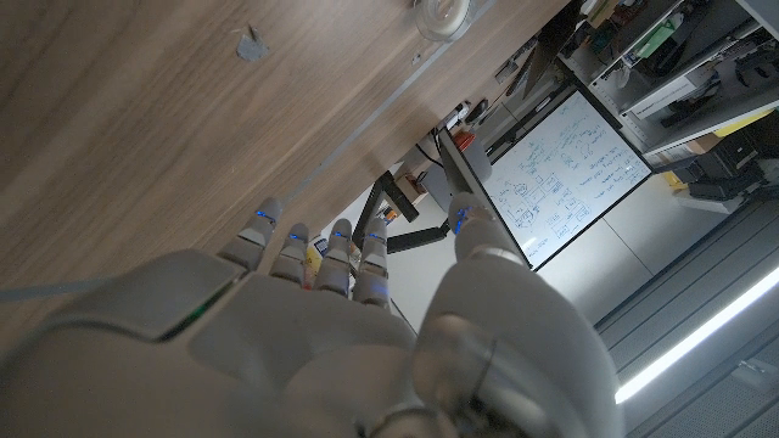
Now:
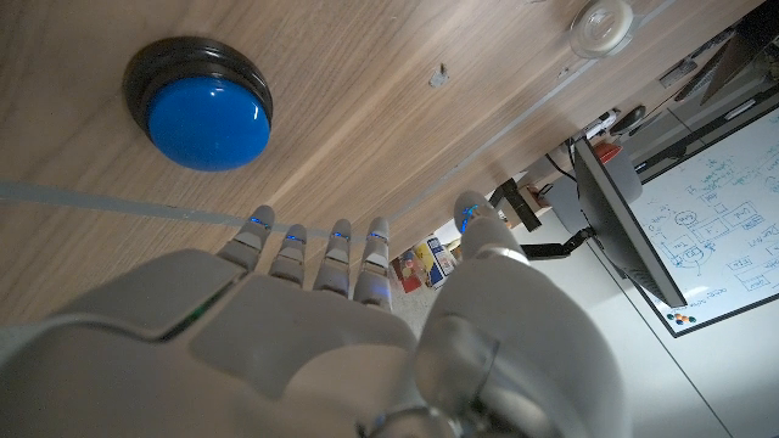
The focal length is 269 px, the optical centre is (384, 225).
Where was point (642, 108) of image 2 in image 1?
[485, 101]
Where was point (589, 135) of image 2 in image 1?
[449, 125]
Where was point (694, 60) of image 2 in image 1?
[515, 61]
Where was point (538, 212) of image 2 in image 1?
[416, 200]
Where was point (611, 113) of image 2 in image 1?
[464, 105]
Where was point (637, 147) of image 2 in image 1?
[485, 134]
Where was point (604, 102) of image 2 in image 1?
[457, 93]
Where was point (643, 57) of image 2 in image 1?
[482, 52]
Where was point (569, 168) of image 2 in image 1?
[436, 156]
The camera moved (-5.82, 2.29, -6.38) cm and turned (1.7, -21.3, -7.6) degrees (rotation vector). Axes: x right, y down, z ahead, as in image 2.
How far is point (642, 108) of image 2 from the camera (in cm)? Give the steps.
Same point in image 1: (485, 101)
Lens distortion: small, but non-square pixels can throw off triangulation
Estimated depth ≈ 84.0 cm
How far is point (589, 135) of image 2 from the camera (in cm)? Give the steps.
Same point in image 1: (449, 125)
Lens distortion: small
With the camera's turn undone = (449, 125) rotated by (-1.7, 21.3, 7.6) degrees = (586, 134)
Disparity in x = 586 − 589 = -3 px, too small to triangulate
Estimated depth ≈ 75.1 cm
